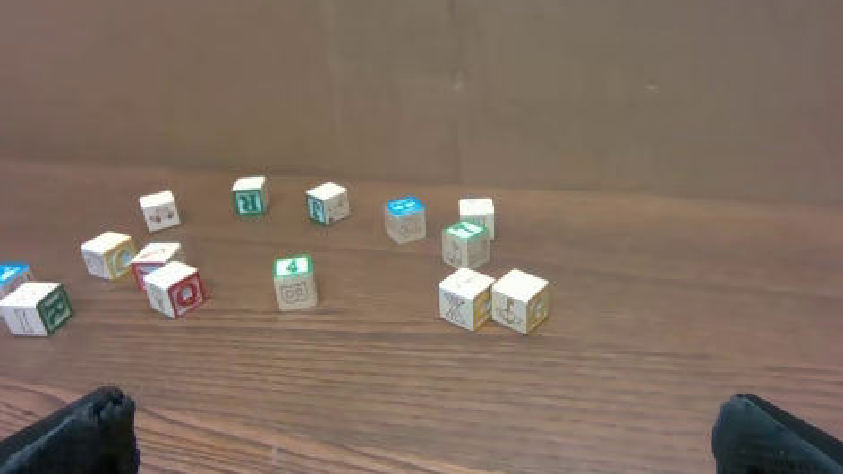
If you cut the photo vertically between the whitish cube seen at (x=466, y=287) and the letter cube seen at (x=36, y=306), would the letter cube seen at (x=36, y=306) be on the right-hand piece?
no
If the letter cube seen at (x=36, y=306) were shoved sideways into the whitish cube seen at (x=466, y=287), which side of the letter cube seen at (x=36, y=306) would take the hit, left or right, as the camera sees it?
right
